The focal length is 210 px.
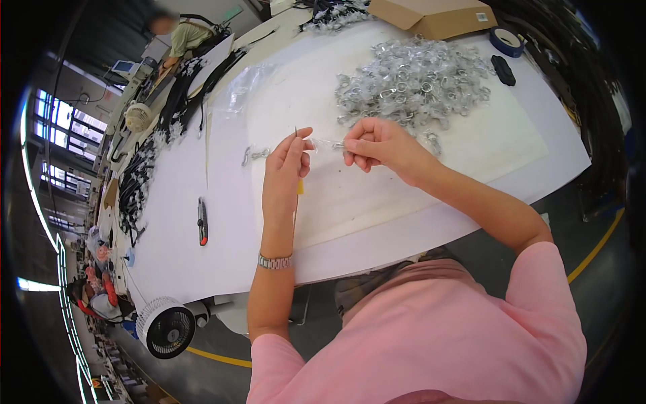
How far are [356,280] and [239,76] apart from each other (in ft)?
2.606

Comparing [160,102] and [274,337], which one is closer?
[274,337]

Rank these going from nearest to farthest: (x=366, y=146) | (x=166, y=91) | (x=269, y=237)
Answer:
(x=366, y=146), (x=269, y=237), (x=166, y=91)

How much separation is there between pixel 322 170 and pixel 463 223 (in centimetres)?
30.1

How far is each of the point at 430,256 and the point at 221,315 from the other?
936 millimetres

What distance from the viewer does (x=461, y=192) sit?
25.2 cm

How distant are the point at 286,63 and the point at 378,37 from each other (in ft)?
1.025

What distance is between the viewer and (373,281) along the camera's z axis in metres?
0.477

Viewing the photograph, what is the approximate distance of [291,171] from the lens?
0.328 metres

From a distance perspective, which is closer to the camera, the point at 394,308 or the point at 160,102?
the point at 394,308

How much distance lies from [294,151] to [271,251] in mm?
172

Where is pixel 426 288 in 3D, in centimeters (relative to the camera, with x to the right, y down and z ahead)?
(17.7, 15.4, 31.7)

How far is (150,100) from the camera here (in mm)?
965

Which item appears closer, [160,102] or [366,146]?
[366,146]

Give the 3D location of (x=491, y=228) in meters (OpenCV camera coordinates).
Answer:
(0.265, 0.042, 0.253)

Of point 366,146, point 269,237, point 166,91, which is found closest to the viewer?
point 366,146

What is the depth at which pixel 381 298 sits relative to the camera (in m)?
0.360

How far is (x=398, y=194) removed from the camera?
361 mm

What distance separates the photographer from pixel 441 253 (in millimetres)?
460

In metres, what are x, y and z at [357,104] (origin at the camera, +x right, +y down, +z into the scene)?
(0.065, -0.215, 0.415)

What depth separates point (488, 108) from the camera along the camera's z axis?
321mm

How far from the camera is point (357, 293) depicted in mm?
474

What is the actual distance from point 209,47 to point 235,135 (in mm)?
1252
